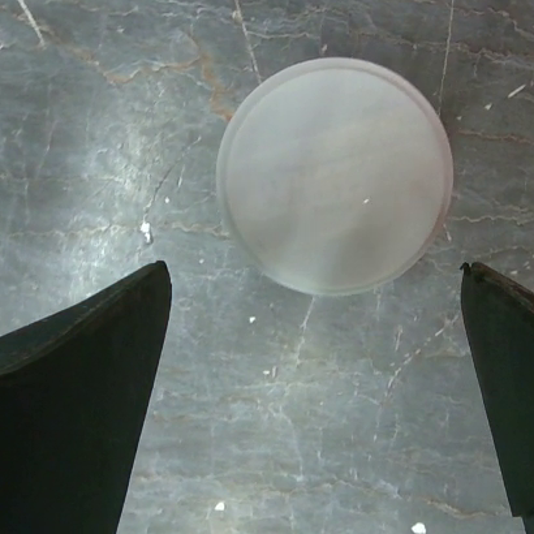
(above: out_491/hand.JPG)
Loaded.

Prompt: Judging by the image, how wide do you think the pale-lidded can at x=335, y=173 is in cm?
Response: 6.5 centimetres.

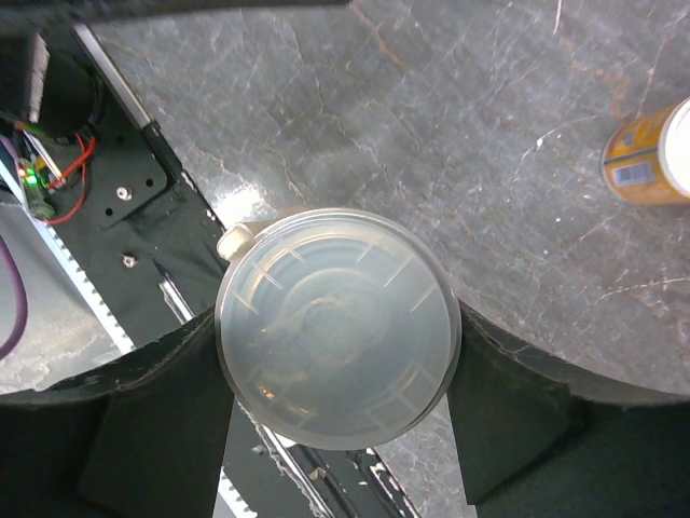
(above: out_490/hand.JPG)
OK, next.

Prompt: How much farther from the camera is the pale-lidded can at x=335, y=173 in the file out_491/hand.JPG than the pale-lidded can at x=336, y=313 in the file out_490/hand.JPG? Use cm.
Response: 2.5 centimetres.

